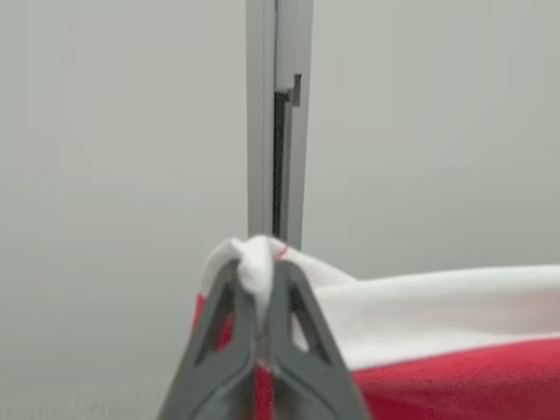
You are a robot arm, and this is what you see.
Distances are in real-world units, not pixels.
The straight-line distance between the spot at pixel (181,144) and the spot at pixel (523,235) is 48.3 cm.
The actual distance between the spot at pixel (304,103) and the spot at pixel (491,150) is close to 25.6 cm.
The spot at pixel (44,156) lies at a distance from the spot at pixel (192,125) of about 15.3 cm.
